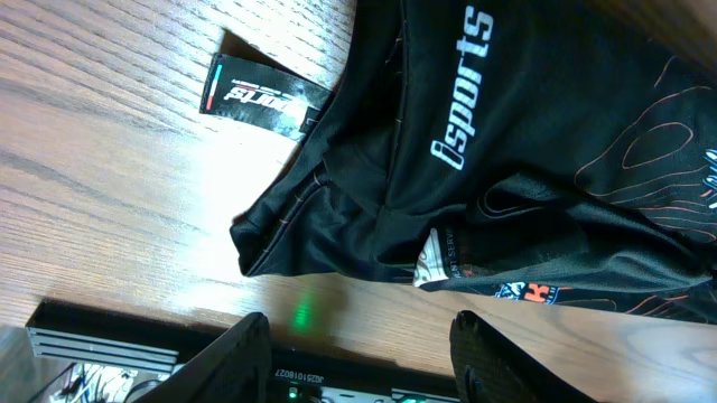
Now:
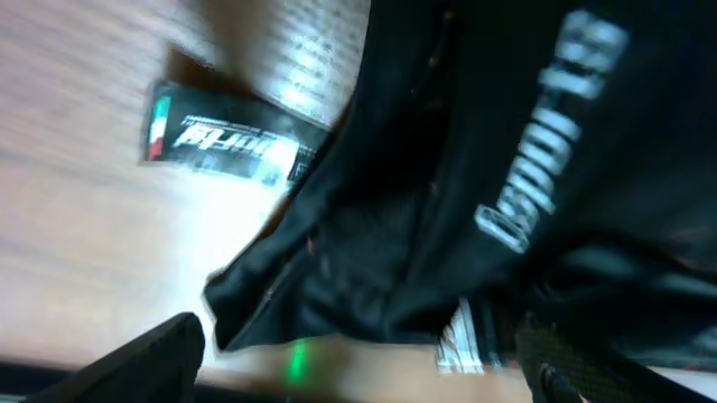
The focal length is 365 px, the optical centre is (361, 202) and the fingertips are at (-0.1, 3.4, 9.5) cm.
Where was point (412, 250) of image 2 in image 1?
[387, 175]
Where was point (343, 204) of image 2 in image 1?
[339, 144]
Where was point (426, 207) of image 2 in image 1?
[394, 140]
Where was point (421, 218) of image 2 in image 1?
[392, 149]
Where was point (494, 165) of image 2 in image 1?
[438, 106]
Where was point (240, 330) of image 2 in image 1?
[258, 259]
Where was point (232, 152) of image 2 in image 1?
[260, 109]
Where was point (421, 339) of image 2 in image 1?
[402, 276]
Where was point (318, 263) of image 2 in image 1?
[321, 197]
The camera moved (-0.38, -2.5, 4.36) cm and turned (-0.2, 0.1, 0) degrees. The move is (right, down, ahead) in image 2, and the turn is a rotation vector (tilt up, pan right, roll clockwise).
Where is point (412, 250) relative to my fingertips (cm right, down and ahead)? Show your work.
In image 1: (387, 175)
Lens distortion: small
Corrected for the turn = (387, 175) rotated by (0.2, -0.1, 0) degrees = (386, 174)
Shift in y = 174 - 250 = -76 px
Pixels from centre = 174 - 202 = -28 px
Depth = (focal length * move down - pixels from centre * move ahead) / shift = (365 * (-2.5) - (-28) * 4.36) / (-76) = (-912.5 - (-122.08)) / (-76) = -790.42 / (-76) = 10.4 cm
Right of the camera = (x - centre x) * depth / focal length = (412 - 361) * 10.4 / 365 = 1.5 cm
Down from the camera = (y - centre y) * depth / focal length = (250 - 202) * 10.4 / 365 = 1.4 cm
Offset = (right, down, depth) - fingertips = (1.5, 1.4, 10.4) - (-0.1, 3.4, 9.5) = (1.6, -2.0, 0.9) cm
Between the fingers? no
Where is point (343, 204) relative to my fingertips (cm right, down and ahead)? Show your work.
In image 1: (339, 144)
Lens distortion: small
Corrected for the turn = (339, 144) rotated by (0.2, -0.1, 0) degrees = (338, 143)
Shift in y = 143 - 204 = -61 px
Pixels from centre = 143 - 202 = -59 px
Depth = (focal length * move down - pixels from centre * move ahead) / shift = (365 * (-2.5) - (-59) * 4.36) / (-61) = (-912.5 - (-257.24)) / (-61) = -655.26 / (-61) = 10.7 cm
Right of the camera = (x - centre x) * depth / focal length = (343 - 361) * 10.7 / 365 = -0.5 cm
Down from the camera = (y - centre y) * depth / focal length = (204 - 202) * 10.7 / 365 = 0.1 cm
Offset = (right, down, depth) - fingertips = (-0.5, 0.1, 10.7) - (-0.1, 3.4, 9.5) = (-0.4, -3.3, 1.2) cm
Between the fingers? no
